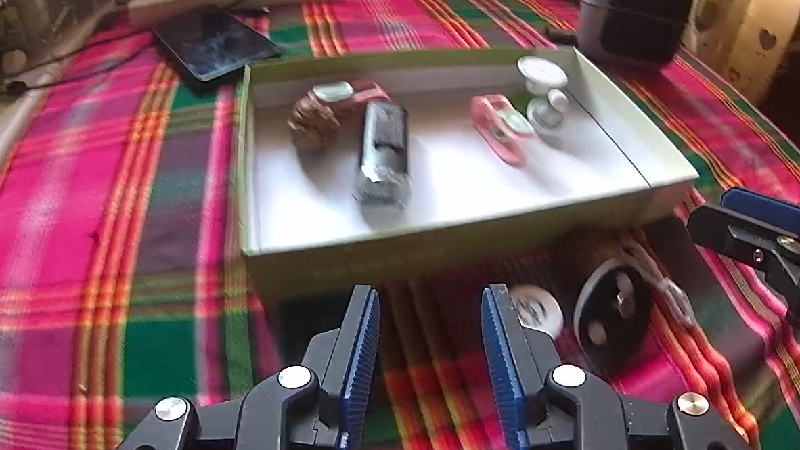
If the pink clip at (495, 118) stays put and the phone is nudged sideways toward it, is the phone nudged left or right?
right
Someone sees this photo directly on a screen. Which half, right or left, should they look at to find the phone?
left
